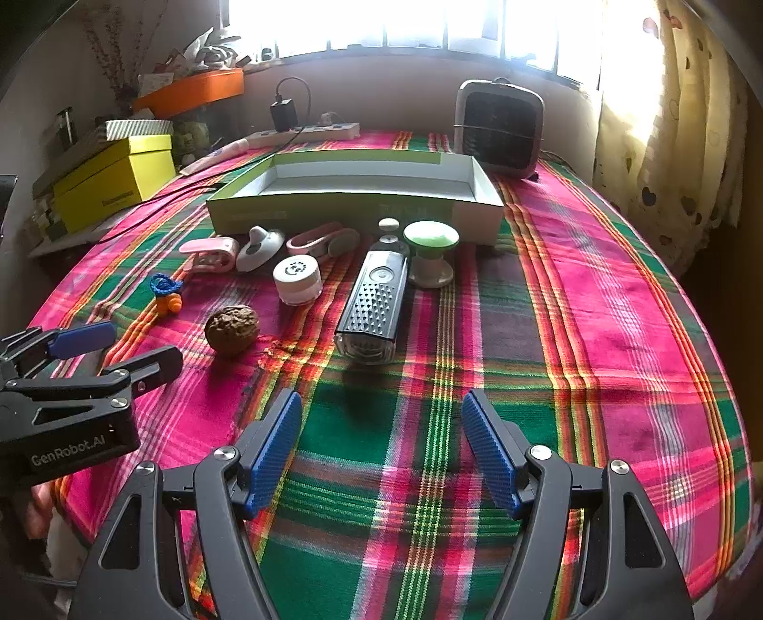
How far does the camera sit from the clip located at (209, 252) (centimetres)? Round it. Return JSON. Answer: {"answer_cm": 19}
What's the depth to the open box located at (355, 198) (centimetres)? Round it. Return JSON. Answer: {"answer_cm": 19}
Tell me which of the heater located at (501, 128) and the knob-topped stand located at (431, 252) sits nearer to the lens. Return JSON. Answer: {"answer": "knob-topped stand"}
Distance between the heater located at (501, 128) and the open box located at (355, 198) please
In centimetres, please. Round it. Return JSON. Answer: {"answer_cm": 25}
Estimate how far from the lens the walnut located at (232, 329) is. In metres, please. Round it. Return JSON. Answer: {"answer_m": 0.13}
